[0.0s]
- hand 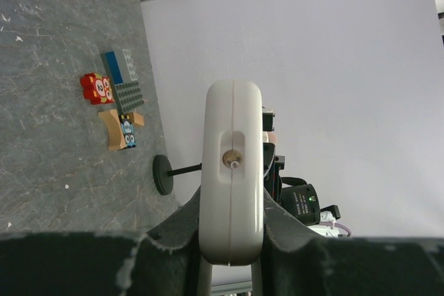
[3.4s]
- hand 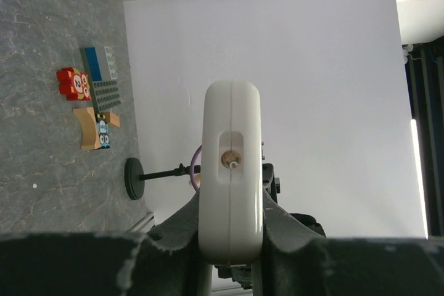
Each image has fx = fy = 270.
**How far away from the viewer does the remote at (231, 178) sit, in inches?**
roughly 3 inches

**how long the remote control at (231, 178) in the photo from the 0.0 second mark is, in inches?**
roughly 2 inches

